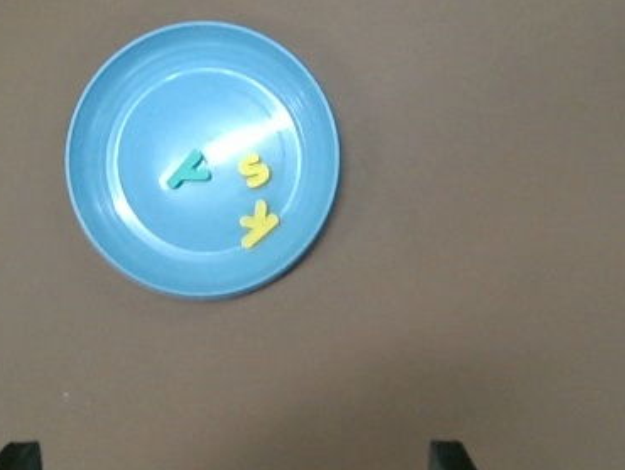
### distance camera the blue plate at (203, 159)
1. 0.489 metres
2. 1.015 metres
1

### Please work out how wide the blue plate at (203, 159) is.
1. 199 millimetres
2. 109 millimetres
1

